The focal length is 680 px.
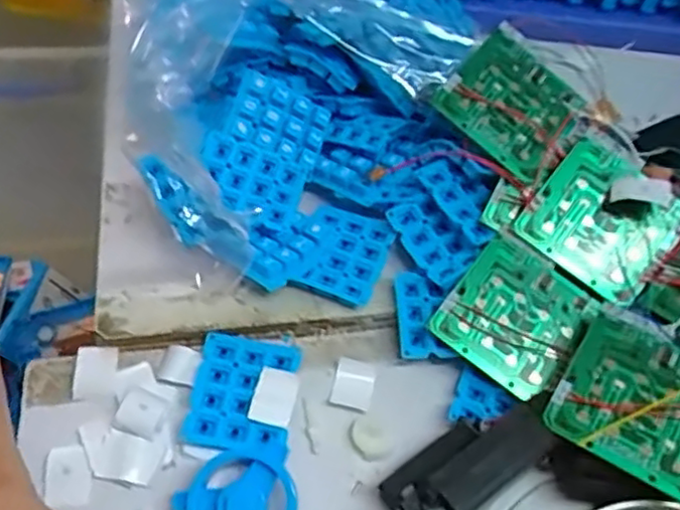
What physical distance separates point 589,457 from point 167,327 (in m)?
0.21

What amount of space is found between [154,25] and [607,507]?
36.3 centimetres

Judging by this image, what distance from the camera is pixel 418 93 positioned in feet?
1.30

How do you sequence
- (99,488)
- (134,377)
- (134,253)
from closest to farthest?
(99,488) → (134,377) → (134,253)

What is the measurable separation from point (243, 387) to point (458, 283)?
125mm

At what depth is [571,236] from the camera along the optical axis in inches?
14.31

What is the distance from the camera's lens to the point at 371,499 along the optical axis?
32.4 cm

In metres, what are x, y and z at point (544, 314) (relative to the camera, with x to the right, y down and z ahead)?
(0.106, 0.031, 0.354)

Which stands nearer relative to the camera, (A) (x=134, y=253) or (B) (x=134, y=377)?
(B) (x=134, y=377)

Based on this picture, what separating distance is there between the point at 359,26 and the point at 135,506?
286mm

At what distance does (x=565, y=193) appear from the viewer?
36.7 cm

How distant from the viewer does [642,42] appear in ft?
1.83

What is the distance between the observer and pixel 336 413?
0.34 m

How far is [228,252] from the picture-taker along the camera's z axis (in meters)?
0.37

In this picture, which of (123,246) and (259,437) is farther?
(123,246)

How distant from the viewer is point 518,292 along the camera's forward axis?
357 millimetres

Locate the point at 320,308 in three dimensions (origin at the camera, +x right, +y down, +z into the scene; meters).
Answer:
(-0.010, 0.029, 0.372)

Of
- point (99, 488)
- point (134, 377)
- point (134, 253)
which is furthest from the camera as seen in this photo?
point (134, 253)

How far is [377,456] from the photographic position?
33.1cm

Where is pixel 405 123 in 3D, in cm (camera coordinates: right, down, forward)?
(4.0, -8.2, 42.3)

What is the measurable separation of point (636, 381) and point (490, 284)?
3.30 inches

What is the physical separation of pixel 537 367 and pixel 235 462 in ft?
0.51

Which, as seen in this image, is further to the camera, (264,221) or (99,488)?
(264,221)
